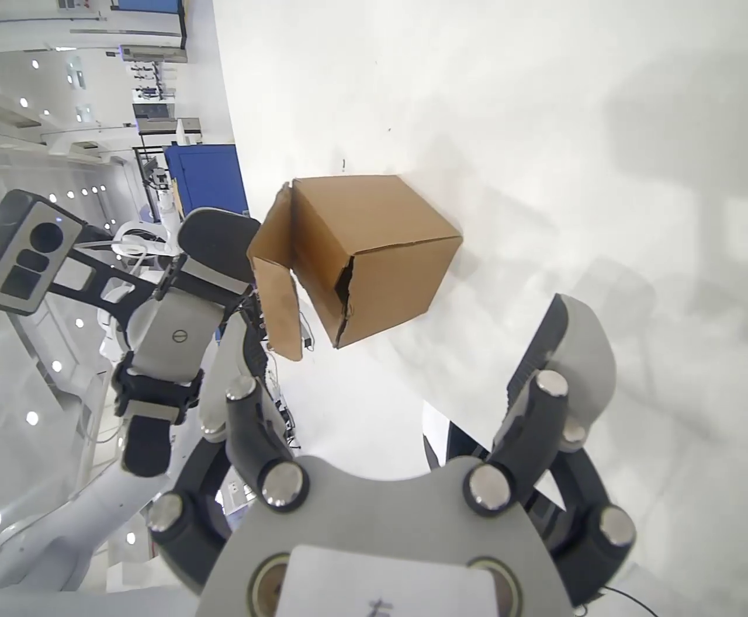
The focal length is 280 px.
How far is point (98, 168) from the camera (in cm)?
450.0
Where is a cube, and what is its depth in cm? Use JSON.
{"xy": [374, 257], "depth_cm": 14.8}
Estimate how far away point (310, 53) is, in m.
0.27
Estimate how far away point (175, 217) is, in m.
1.65
